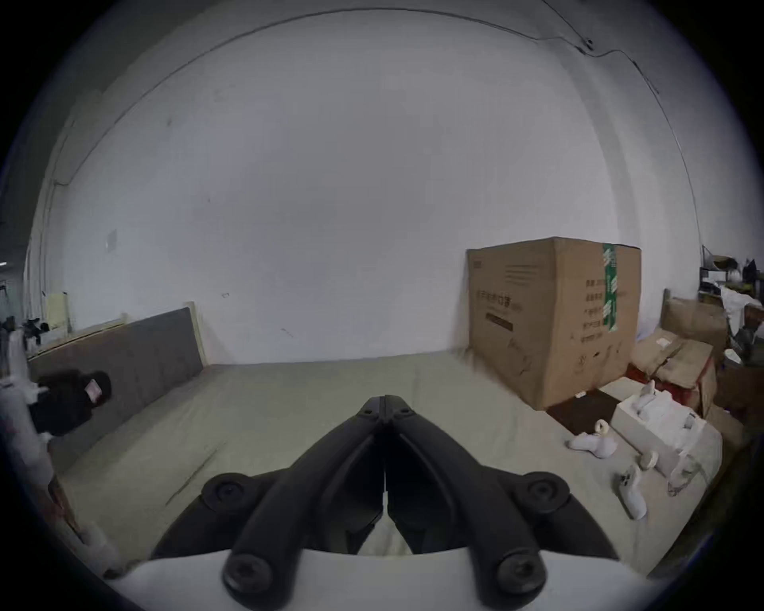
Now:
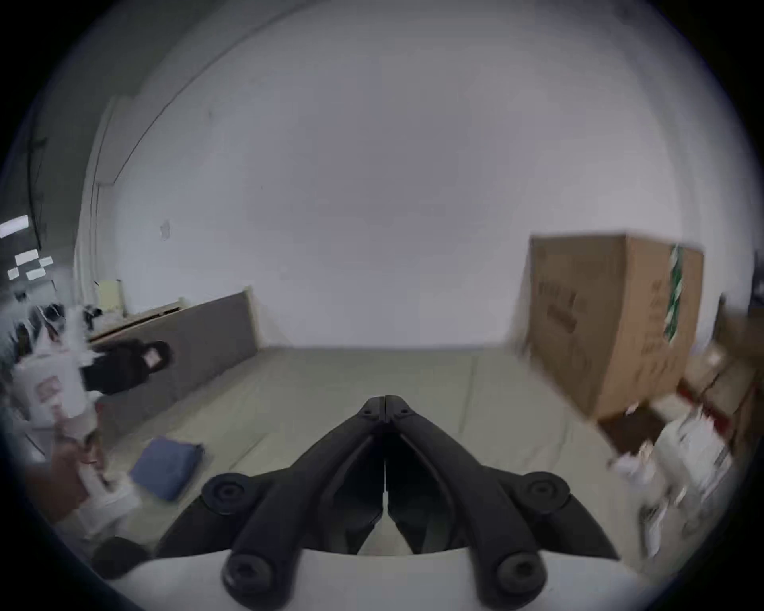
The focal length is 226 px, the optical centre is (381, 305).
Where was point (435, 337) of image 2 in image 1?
[378, 348]
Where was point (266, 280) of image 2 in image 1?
[209, 295]
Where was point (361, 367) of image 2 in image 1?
[307, 380]
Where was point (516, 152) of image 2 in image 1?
[455, 170]
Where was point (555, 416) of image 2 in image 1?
[502, 410]
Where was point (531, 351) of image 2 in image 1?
[473, 353]
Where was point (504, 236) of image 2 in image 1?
[441, 248]
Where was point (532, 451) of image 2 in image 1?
[484, 443]
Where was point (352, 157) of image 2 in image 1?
[298, 172]
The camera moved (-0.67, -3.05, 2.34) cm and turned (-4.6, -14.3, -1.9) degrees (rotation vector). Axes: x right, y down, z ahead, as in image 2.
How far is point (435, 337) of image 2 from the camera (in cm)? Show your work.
In image 1: (378, 348)
Lens distortion: small
Without the rotation = (378, 348) rotated by (4.6, 14.3, 1.9) degrees = (434, 331)
Parallax in y = 331 - 337 = -6 px, too small to triangulate
Estimated depth: about 107.3 cm
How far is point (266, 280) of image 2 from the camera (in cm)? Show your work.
In image 1: (209, 295)
Lens distortion: too large to triangulate
Estimated depth: about 122.0 cm
